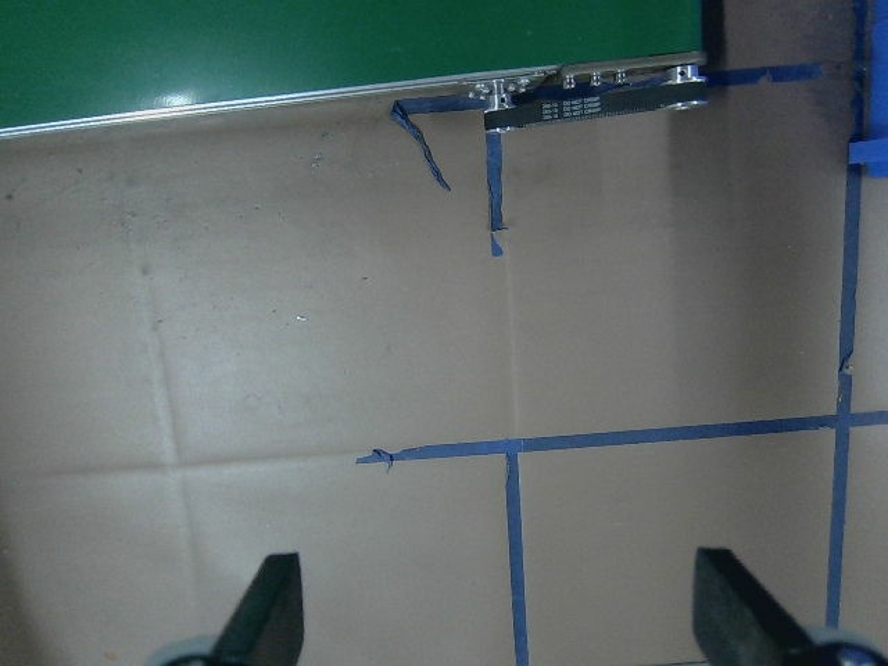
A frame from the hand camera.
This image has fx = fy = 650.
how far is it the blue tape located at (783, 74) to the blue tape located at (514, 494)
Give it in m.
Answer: roughly 0.339 m
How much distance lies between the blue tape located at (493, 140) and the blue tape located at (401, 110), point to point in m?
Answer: roughly 0.063 m
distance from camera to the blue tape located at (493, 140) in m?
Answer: roughly 0.427 m
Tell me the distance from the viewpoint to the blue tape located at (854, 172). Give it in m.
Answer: roughly 0.429 m
